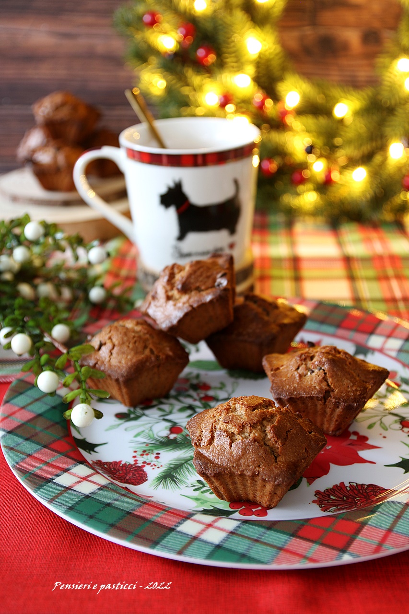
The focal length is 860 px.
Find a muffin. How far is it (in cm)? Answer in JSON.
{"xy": [253, 449], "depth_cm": 40.4}
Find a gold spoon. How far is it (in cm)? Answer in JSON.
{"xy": [144, 112], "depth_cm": 55.2}
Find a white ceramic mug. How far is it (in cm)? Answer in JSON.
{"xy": [184, 191], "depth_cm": 53.3}
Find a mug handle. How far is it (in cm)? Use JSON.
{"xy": [91, 193], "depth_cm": 58.6}
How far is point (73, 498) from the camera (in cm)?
40.0
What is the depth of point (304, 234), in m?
0.706
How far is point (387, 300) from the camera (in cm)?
58.9
